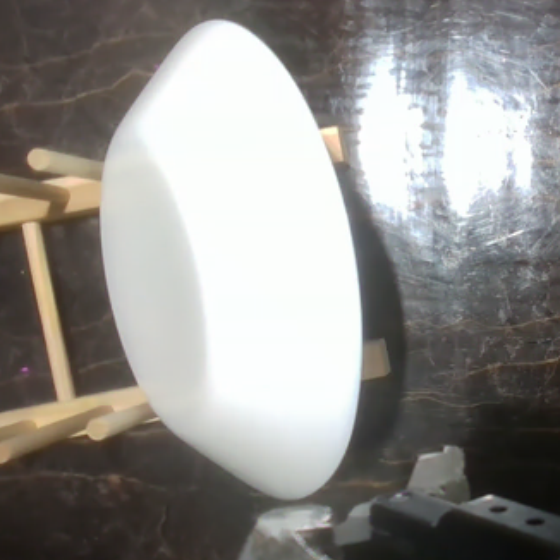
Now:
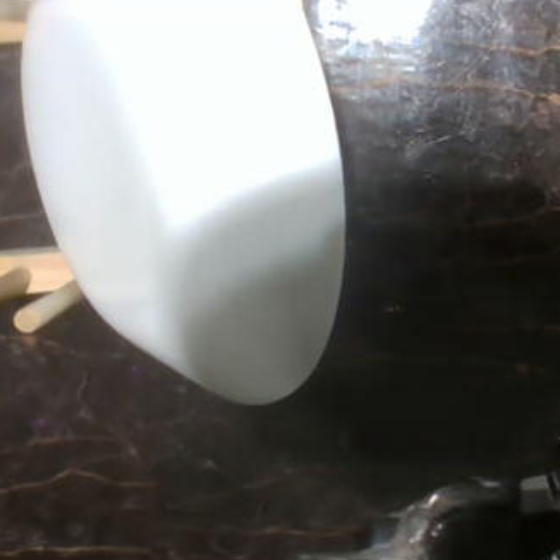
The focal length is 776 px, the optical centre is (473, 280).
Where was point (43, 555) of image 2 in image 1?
out of view
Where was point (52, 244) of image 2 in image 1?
[133, 383]
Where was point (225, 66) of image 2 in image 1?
[250, 167]
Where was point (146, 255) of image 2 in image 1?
[194, 347]
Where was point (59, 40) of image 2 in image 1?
[124, 178]
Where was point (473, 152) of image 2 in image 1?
[507, 257]
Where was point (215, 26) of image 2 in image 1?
[241, 137]
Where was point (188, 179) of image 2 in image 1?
[223, 267]
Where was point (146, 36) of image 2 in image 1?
[188, 156]
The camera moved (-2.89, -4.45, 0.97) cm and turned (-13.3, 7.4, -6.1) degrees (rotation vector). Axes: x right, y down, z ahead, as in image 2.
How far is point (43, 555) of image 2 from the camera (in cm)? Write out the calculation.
In image 1: out of view, so can't triangulate
Depth by eye ≈ 43.2 cm
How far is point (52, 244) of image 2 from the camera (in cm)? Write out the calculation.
In image 1: (133, 383)
Lens distortion: small
With the camera's turn undone = (133, 383) rotated by (13.3, -7.4, 6.1) degrees = (5, 158)
Parallax in y = 158 - 244 = -86 px
Pixels from centre = 158 - 280 = -122 px
Depth = (focal length * move down - pixels from centre * move ahead) / parallax = (776 * (-4.45) - (-122) * 0.97) / (-86) = (-3453.2 - (-118.34)) / (-86) = -3334.86 / (-86) = 38.8 cm
